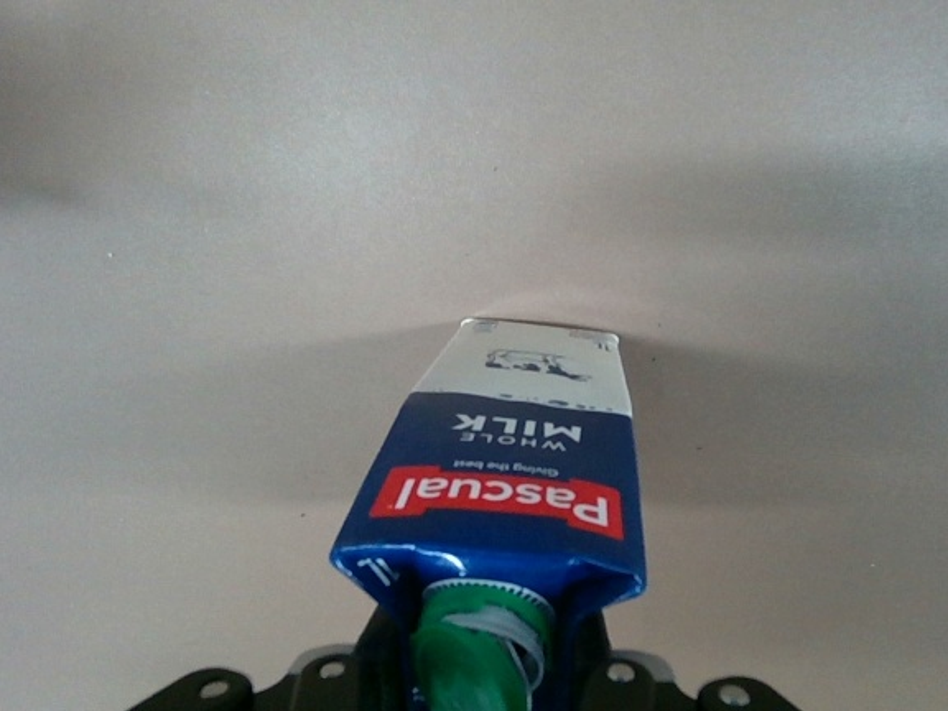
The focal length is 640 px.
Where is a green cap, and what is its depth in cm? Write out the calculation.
Pixel: (478, 685)
Opposite edges: (413, 671), (535, 690)
Size in pixels = √((535 − 413)² + (690 − 671)²) = 123 px
Actual size ≈ 2.5 cm
Distance from the camera = focal length × actual size / size in pixels = 640 × 2.5 / 123 = 13.0 cm
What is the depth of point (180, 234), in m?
0.303
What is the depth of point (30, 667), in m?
0.402
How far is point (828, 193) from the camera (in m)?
0.277
